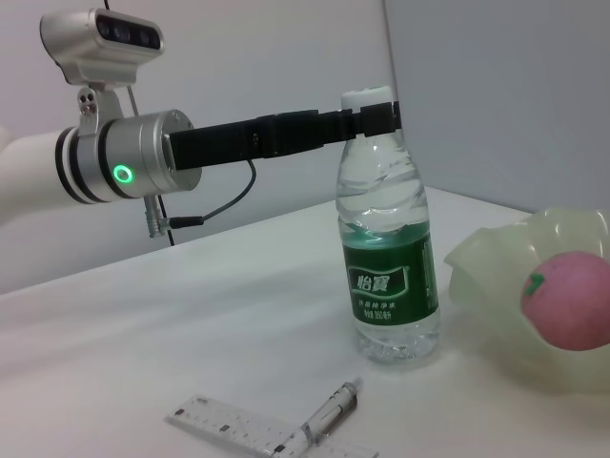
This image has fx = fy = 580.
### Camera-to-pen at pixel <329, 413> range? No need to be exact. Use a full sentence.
Looking through the camera, the pen at pixel <329, 413> is about 34 cm away.

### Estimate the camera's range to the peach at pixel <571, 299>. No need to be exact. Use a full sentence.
The distance between the lens and the peach at pixel <571, 299> is 35 cm.

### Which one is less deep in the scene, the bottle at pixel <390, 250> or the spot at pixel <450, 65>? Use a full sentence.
Of the bottle at pixel <390, 250> and the spot at pixel <450, 65>, the lower depth value goes to the bottle at pixel <390, 250>.

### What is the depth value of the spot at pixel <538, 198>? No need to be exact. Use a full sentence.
From the lens, the spot at pixel <538, 198> is about 62 cm away.

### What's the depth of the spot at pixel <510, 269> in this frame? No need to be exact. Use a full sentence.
From the lens, the spot at pixel <510, 269> is about 44 cm away.

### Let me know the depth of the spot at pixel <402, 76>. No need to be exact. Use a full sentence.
In this image, the depth of the spot at pixel <402, 76> is roughly 80 cm.

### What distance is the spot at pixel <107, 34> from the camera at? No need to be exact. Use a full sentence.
The estimated depth of the spot at pixel <107, 34> from the camera is 35 cm.

